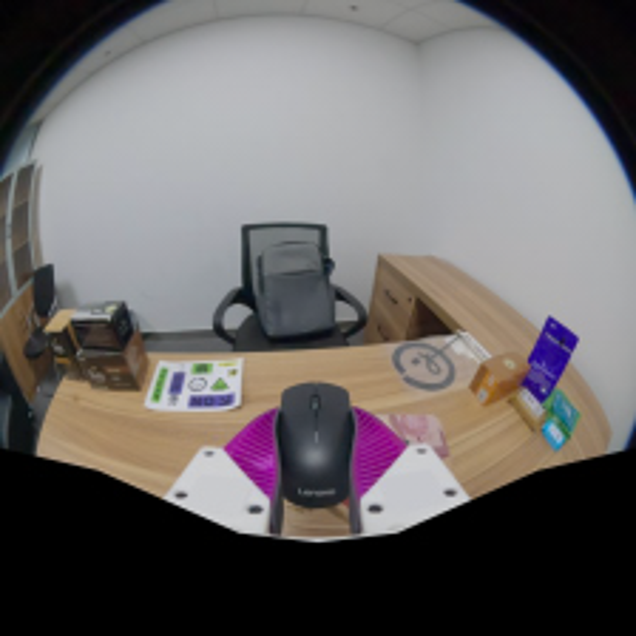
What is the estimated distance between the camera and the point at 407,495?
6.5cm

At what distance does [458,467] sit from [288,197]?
1500 millimetres

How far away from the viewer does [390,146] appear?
127.9 cm

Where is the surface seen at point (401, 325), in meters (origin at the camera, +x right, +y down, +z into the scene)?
(0.378, 0.037, 1.085)

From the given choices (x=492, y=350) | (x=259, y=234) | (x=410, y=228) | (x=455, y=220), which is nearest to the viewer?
(x=492, y=350)

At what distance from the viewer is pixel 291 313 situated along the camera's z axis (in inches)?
40.39

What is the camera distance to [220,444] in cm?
33.1

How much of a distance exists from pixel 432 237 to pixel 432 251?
0.318ft

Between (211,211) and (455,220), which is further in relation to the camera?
(211,211)

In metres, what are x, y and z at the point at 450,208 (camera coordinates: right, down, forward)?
(0.792, -0.651, 1.240)

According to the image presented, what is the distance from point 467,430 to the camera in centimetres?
36.9

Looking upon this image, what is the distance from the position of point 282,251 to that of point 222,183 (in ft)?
2.242

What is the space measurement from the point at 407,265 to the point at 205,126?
1.425 meters

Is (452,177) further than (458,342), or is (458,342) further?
(452,177)

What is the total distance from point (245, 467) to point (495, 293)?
1.291m

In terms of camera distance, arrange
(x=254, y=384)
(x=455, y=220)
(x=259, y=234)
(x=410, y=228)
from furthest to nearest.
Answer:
(x=410, y=228), (x=455, y=220), (x=259, y=234), (x=254, y=384)

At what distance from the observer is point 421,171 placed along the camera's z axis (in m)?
1.395

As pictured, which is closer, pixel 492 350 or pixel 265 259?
pixel 492 350

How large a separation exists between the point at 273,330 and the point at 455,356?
691mm

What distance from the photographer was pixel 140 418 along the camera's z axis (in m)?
0.333

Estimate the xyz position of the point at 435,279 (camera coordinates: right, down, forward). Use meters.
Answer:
(0.533, -0.169, 1.033)

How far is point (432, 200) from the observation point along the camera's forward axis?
1.386m

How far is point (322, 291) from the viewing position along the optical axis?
1079 millimetres
